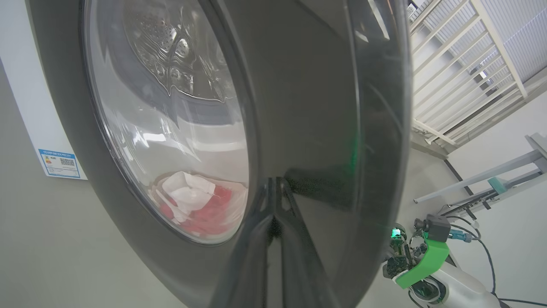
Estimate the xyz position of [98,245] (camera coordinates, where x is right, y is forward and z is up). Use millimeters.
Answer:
(-471, 543, -262)

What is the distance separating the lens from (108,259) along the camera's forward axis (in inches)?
20.98

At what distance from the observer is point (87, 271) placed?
0.496 metres

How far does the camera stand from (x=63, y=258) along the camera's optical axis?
491mm

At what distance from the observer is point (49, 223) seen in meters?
0.521

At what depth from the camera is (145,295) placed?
0.515m

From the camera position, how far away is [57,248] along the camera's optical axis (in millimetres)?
497

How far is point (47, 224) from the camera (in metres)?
0.517

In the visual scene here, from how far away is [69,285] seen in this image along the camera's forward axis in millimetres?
462

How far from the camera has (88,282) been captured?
1.583ft
